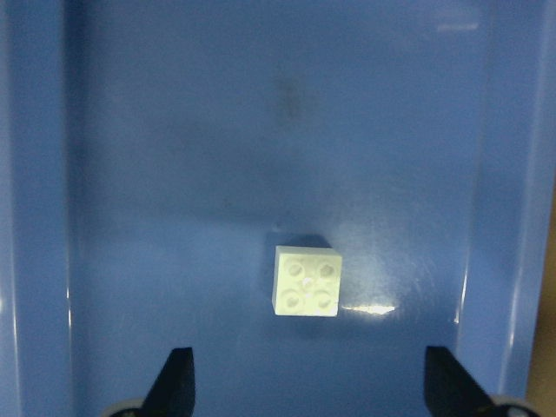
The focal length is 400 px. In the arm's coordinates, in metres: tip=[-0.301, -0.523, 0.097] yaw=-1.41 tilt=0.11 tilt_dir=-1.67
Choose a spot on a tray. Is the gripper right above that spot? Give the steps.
Tray: at (175, 130)
Spot straight below the gripper: (289, 293)
Error right in the image ≈ -0.064 m
Error up in the image ≈ 0.093 m
Image right, in the arm's axes = (cos(yaw), sin(yaw)) = (cos(-1.41), sin(-1.41)) = (0.160, -0.987)
Image up, in the arm's axes = (-sin(yaw), cos(yaw)) = (0.987, 0.160)
Move = error right · image right + error up · image up = -0.064 · (0.160, -0.987) + 0.093 · (0.987, 0.160) = (0.082, 0.078) m
New position = tip + move = (-0.301, -0.523) + (0.082, 0.078) = (-0.219, -0.445) m
Distance to move = √(0.082² + 0.078²) = 0.113 m
Lined up (within 0.02 m)? 0.113 ≥ 0.02, so no
